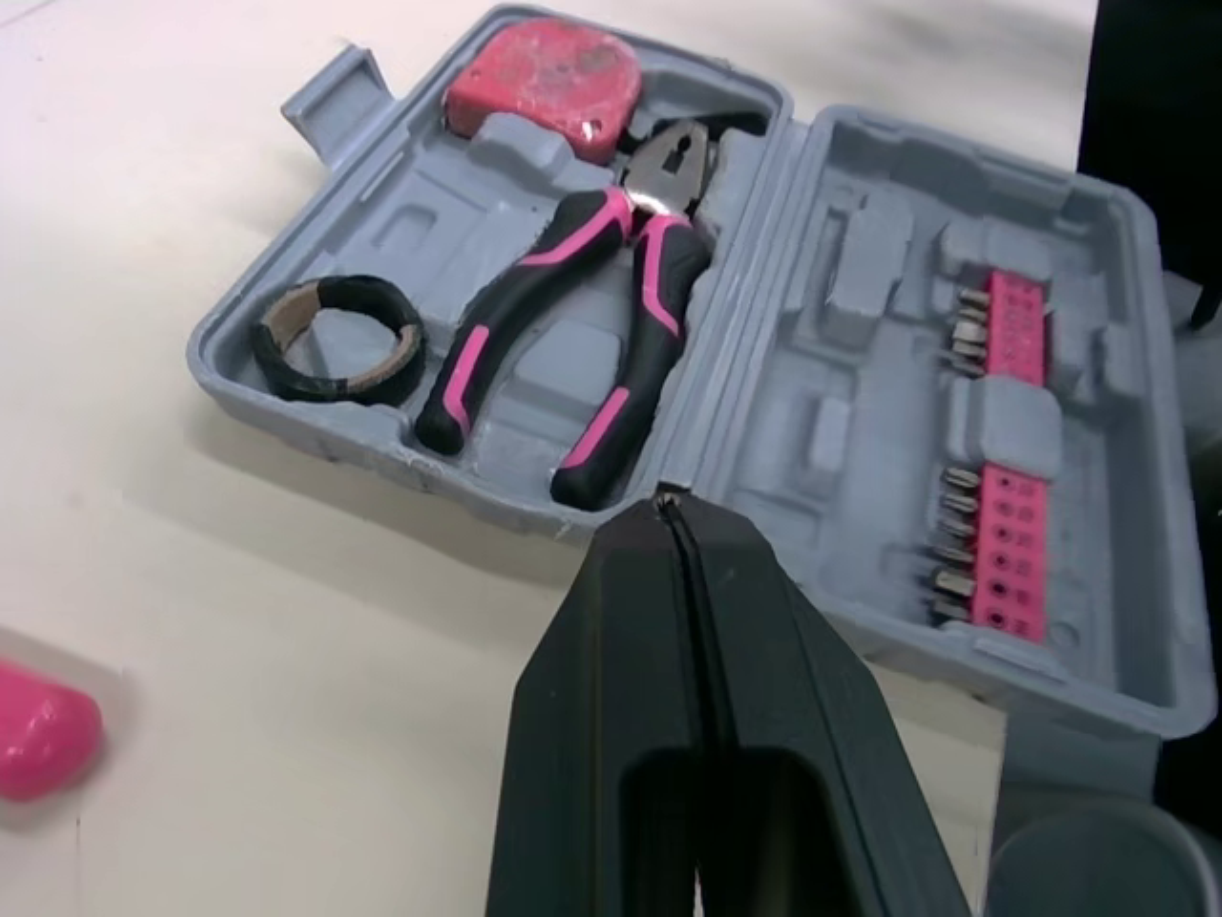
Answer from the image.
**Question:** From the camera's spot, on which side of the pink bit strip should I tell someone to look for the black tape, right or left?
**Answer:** left

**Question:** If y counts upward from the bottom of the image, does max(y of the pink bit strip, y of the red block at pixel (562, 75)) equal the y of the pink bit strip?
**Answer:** no

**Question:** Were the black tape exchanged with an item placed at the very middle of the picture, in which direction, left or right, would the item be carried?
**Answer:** left

